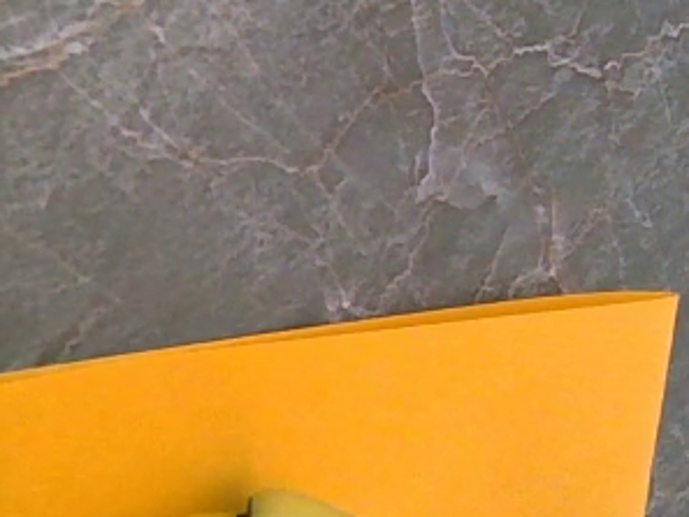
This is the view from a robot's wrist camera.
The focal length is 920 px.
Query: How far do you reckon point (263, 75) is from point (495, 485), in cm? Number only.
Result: 5.8
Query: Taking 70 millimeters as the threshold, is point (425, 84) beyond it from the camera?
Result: Yes
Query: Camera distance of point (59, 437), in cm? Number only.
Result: 7.8
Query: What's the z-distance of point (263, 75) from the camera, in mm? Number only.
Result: 88
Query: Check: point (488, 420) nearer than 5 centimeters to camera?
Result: No
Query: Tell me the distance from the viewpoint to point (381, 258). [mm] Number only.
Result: 101
